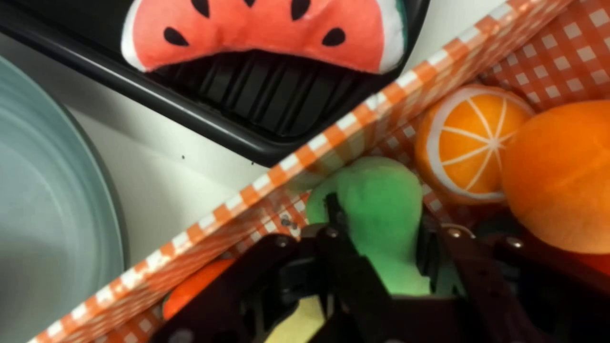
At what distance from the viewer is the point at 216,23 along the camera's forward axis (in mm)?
153

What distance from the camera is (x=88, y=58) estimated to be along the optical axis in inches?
7.16

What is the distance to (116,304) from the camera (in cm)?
11.9

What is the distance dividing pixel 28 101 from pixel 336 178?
0.174 meters

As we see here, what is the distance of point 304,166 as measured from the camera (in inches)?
4.17

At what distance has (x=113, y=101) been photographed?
209 mm

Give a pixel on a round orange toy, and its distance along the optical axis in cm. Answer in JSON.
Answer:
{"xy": [562, 176], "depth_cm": 11.8}

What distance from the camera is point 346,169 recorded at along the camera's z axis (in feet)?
0.515

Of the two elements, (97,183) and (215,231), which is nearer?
(215,231)

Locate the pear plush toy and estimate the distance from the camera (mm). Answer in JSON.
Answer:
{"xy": [384, 210], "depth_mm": 142}

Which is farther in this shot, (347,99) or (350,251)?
(347,99)

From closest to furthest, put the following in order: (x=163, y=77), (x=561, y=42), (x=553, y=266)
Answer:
(x=553, y=266) < (x=561, y=42) < (x=163, y=77)

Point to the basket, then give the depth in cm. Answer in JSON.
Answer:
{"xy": [219, 216], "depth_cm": 10.8}

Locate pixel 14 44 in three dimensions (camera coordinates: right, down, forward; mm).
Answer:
(-173, -76, 208)

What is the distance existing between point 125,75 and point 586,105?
20.5cm

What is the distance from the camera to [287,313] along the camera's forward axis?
120 mm

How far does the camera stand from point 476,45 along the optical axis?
9.6 centimetres

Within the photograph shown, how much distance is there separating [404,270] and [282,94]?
0.118 metres

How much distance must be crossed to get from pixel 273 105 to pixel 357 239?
98mm

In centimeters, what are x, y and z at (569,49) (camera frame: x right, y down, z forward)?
(10.1, -4.7, 13.4)
